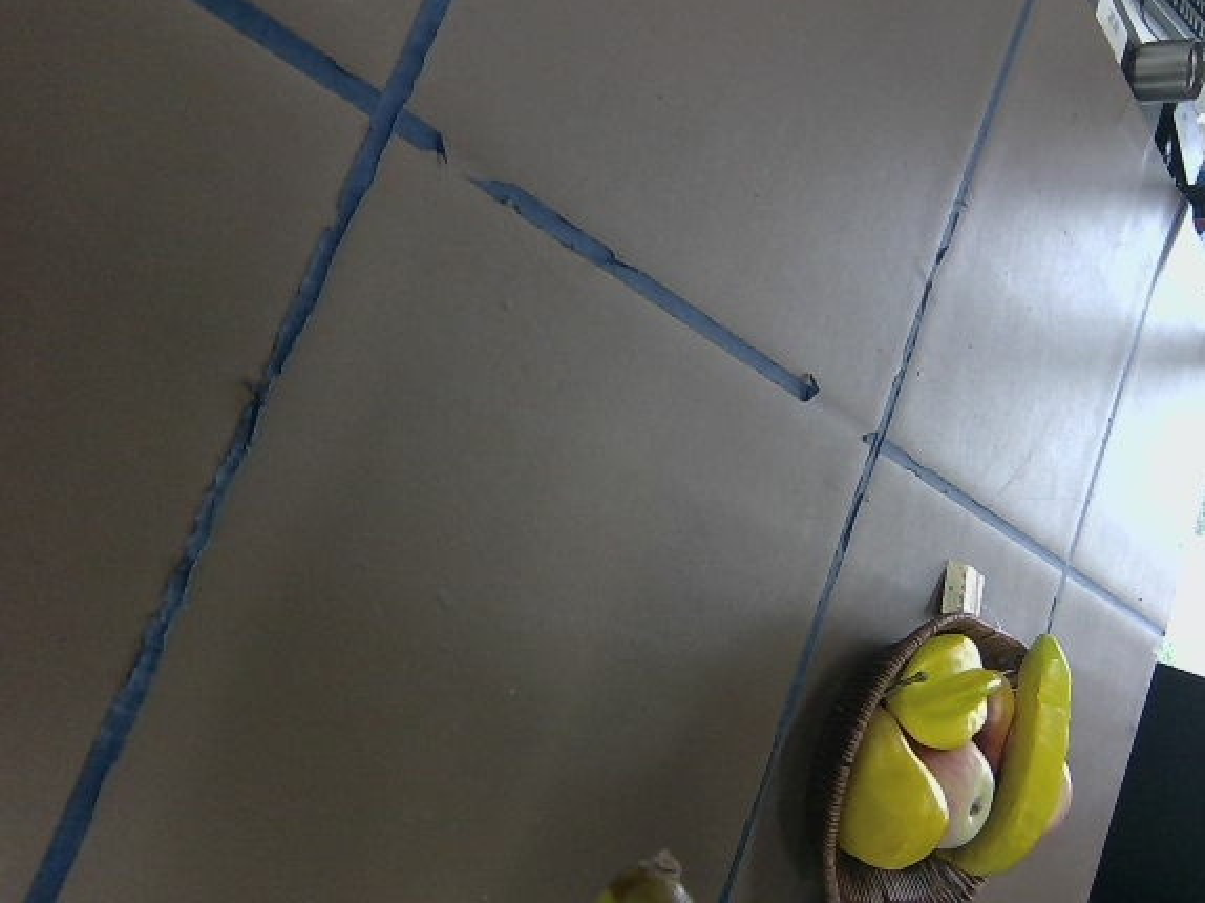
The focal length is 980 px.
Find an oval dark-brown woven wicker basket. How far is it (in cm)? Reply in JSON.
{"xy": [889, 662], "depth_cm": 62.1}
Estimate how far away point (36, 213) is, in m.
0.277
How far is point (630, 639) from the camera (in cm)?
49.3
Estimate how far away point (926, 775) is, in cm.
60.9
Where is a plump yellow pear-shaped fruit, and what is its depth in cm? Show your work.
Position in the image: (893, 817)
Endpoints: (849, 779), (947, 808)
Size in pixels = √((947 - 849)² + (808 - 779)²) = 102 px
Actual size ≈ 6.5 cm
Distance from the camera = focal length · actual size / size in pixels = 980 · 6.5 / 102 = 62.5 cm
